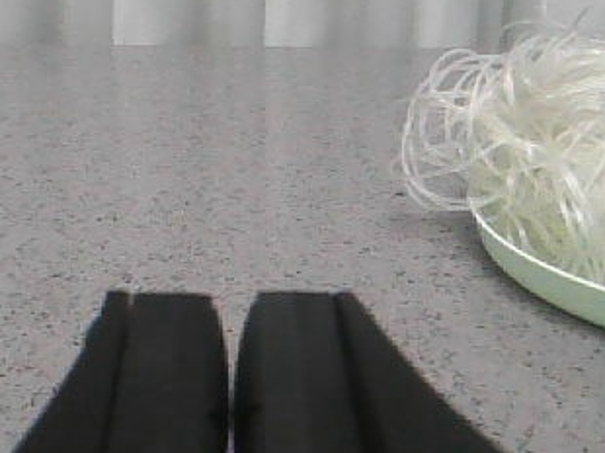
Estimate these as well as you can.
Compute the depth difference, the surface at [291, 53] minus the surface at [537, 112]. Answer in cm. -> 38.3 cm.
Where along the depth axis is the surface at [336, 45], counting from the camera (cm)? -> 80.6 cm.
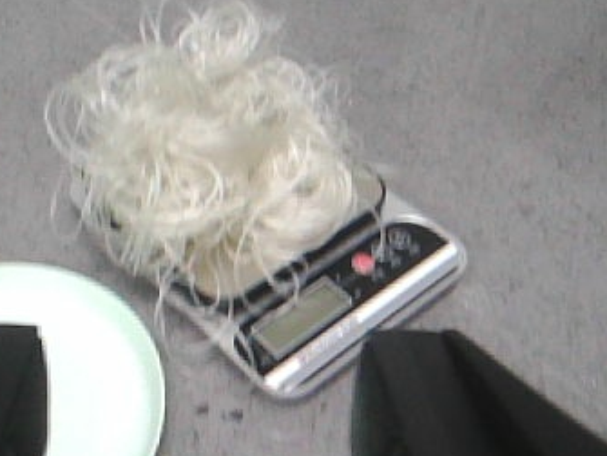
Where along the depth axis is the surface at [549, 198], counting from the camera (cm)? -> 56.2 cm.
